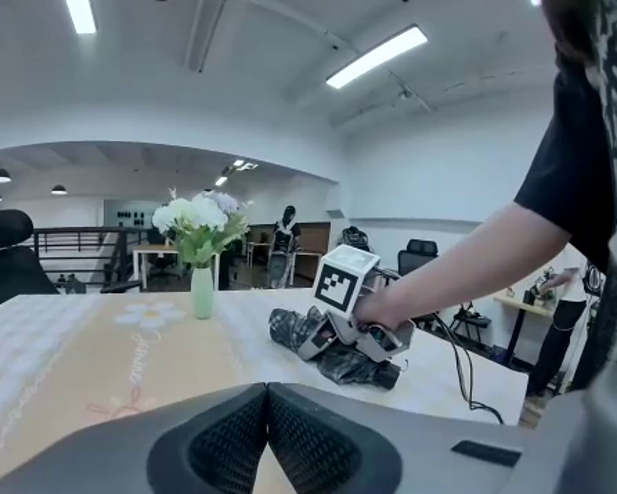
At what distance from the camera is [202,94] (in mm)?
2216

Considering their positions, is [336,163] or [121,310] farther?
[336,163]

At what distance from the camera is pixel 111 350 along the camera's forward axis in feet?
0.758

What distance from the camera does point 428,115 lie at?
2.717m

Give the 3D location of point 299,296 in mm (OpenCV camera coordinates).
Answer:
(-30, 184, 765)

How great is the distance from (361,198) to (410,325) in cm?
330.9

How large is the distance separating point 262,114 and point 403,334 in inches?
126.42

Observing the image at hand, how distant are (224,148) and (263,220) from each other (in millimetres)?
2508

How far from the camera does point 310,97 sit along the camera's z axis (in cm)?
279.7

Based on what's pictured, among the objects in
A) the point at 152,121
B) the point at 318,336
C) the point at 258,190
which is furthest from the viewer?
the point at 258,190

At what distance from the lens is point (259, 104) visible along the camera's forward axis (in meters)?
2.680

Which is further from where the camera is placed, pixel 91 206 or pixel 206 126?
pixel 91 206

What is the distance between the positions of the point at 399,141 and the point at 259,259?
3.462m

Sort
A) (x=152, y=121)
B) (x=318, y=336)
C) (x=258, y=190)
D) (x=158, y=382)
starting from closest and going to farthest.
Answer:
(x=158, y=382) < (x=318, y=336) < (x=152, y=121) < (x=258, y=190)

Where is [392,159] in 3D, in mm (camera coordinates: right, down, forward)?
(1256, -1300, 3090)

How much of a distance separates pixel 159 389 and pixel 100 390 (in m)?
0.086

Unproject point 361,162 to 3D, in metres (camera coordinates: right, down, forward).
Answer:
(0.889, -1.383, 3.456)

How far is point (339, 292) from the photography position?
0.280m

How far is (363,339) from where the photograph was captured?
11.40 inches

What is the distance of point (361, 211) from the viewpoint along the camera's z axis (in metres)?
3.402

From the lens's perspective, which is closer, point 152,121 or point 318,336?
point 318,336

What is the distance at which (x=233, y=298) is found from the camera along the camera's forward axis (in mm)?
627

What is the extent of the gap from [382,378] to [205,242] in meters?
0.405
